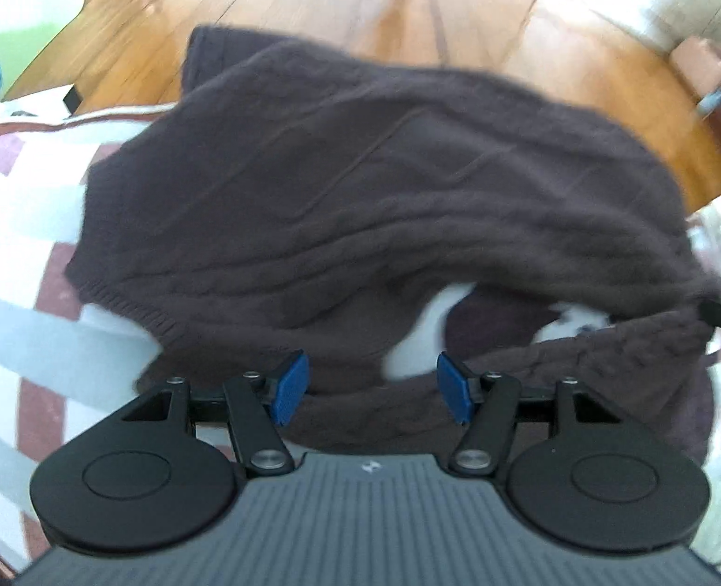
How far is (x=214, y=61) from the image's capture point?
243 millimetres

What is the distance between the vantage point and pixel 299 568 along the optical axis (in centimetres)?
4.0

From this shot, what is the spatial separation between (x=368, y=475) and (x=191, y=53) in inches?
13.97

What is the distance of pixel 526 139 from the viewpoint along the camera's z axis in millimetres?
263

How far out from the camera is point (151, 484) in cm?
5.2

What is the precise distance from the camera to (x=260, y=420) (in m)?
0.08

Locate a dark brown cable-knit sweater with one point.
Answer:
(365, 186)

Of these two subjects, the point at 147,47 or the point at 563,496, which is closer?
the point at 563,496

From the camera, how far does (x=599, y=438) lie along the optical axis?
0.06m

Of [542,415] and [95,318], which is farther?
[95,318]

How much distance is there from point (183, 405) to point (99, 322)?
21.8cm

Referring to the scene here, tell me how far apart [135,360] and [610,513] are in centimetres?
28.1

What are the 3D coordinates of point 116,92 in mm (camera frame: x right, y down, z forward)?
(-324, -262, 314)

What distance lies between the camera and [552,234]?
0.784 feet

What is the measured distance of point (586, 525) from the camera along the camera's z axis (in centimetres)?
3.8

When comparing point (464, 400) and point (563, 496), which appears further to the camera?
point (464, 400)

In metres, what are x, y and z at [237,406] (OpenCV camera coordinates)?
(-0.033, 0.030, 0.084)

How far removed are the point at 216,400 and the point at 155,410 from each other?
0.064 feet

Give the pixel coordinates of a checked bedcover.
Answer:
(43,232)
